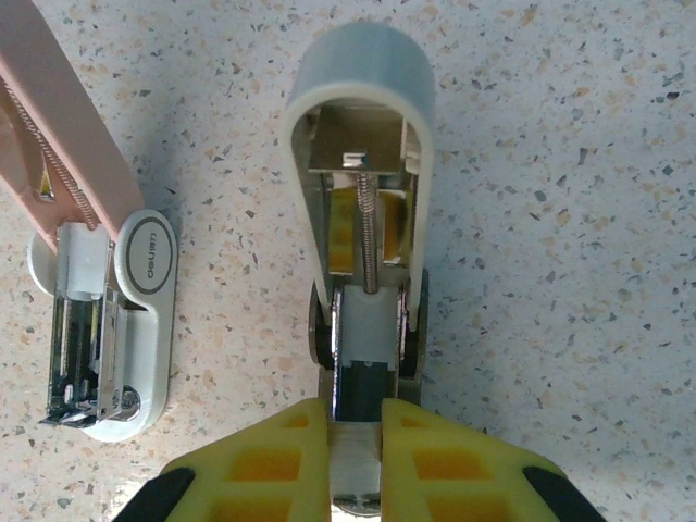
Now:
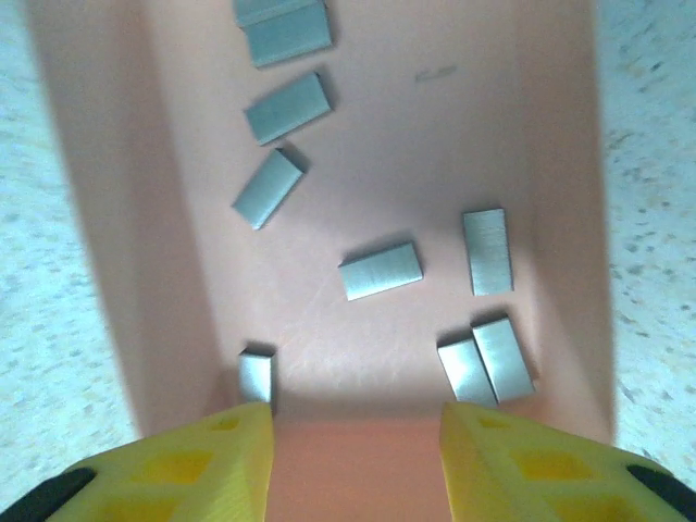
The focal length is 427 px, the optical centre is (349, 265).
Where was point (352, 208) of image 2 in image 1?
out of view
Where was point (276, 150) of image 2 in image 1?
out of view
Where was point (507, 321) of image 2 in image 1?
out of view
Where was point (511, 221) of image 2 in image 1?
out of view
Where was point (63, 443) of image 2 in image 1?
out of view
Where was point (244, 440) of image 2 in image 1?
on the gripper
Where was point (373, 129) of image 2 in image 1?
out of view
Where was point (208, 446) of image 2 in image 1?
on the gripper
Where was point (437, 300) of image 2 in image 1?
out of view
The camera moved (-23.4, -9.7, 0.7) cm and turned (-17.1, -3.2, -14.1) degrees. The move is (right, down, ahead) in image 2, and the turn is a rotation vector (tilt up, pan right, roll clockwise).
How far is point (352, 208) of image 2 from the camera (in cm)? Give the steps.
In image 1: out of view, so can't triangulate
Estimated depth: about 14.3 cm
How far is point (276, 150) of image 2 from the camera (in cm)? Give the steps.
In image 1: out of view, so can't triangulate
Estimated depth: about 14.0 cm
